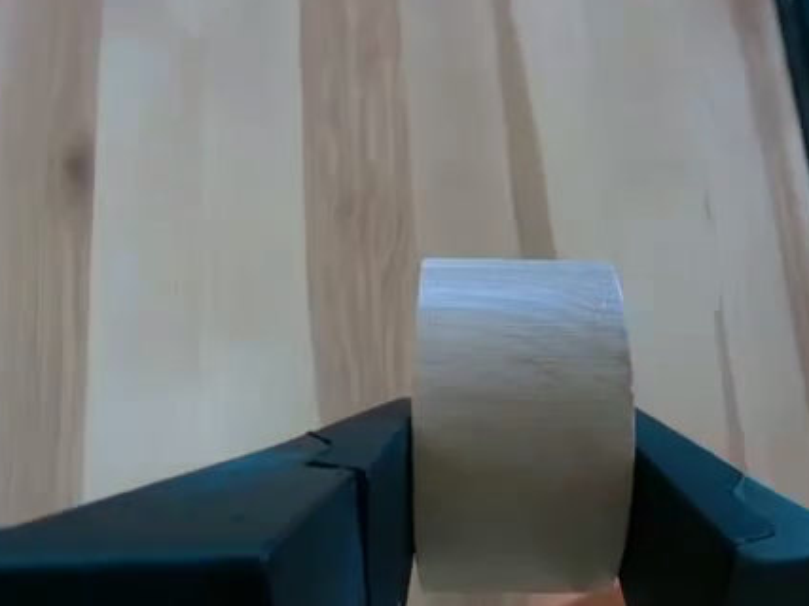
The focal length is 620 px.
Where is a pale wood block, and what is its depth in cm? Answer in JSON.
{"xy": [521, 421], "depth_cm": 8.5}
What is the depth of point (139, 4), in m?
0.28
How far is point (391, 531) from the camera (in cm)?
7.7
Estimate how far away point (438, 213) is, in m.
0.27
